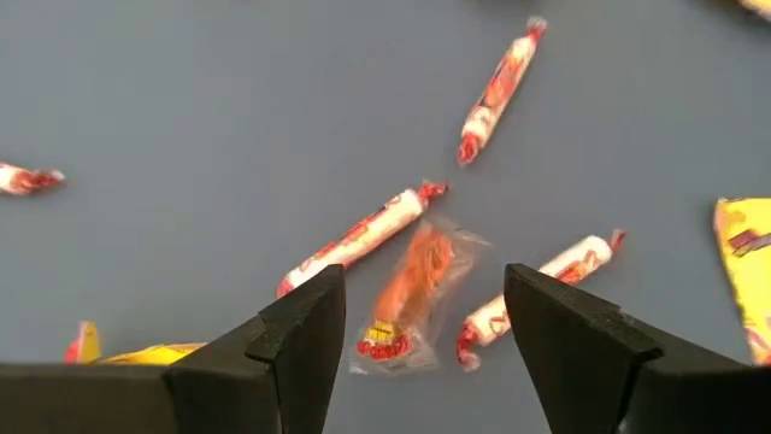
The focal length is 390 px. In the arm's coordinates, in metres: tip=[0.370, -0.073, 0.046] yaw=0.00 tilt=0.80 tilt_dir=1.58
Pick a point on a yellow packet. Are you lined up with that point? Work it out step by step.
Yellow packet: at (742, 215)
Spot straight below the gripper: (417, 318)
Error right in the picture ≈ 0.135 m
Error up in the picture ≈ 0.040 m
Picture right, in the arm's axes = (cos(yaw), sin(yaw)) = (cos(0.00), sin(0.00)) = (1.000, 0.000)
Picture up, in the arm's axes = (-sin(yaw), cos(yaw)) = (0.000, 1.000)
Move = error right * picture right + error up * picture up = 0.135 * (1.000, 0.000) + 0.040 * (0.000, 1.000) = (0.135, 0.040) m
Target = tip + move = (0.370, -0.073) + (0.135, 0.040) = (0.505, -0.033) m
Distance to move = sqrt(0.135^2 + 0.040^2) = 0.141 m
Lined up (within 0.02 m)? 0.141 >= 0.02, so no
